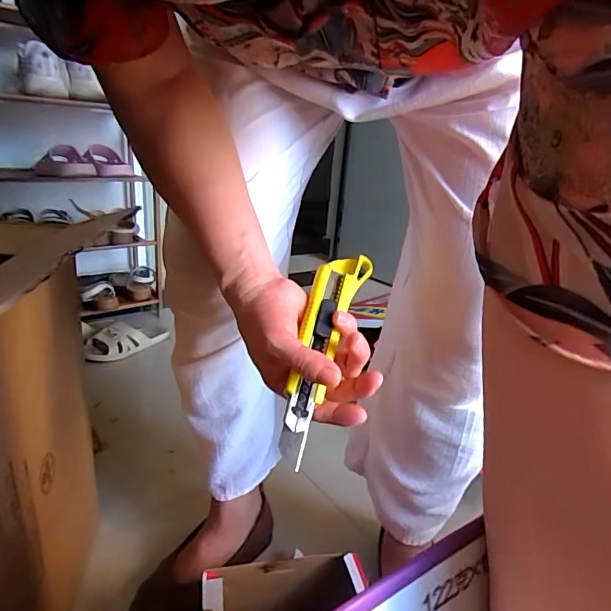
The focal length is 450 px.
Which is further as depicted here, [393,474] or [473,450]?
[393,474]

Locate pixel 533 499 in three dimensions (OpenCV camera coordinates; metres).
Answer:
(0.077, 0.066, 0.150)

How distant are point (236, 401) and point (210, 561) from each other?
0.704ft

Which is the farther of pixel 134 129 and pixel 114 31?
pixel 134 129

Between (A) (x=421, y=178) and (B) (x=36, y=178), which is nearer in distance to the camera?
(A) (x=421, y=178)

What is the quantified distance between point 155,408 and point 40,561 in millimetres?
877

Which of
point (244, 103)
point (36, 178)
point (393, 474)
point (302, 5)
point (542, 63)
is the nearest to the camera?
point (542, 63)

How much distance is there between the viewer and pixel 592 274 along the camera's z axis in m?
0.11

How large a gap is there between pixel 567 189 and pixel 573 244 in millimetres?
14

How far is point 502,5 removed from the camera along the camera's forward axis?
0.398 feet

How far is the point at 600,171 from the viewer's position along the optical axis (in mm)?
109

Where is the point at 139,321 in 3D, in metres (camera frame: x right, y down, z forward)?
(-0.473, 0.045, 1.277)

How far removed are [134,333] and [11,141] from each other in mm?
600

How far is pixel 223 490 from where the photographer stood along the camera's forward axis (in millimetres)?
535

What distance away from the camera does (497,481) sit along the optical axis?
6.67 inches

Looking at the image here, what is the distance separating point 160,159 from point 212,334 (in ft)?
0.56

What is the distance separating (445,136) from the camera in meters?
0.38

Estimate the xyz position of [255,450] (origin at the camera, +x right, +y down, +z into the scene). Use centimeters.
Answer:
(-5.8, 17.0, 52.4)

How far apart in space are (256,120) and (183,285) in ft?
0.55

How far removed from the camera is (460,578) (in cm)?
18.4

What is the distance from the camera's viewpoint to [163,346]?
132.9cm

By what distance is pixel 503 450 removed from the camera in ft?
0.53

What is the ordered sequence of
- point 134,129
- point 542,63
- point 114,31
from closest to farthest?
point 542,63
point 114,31
point 134,129
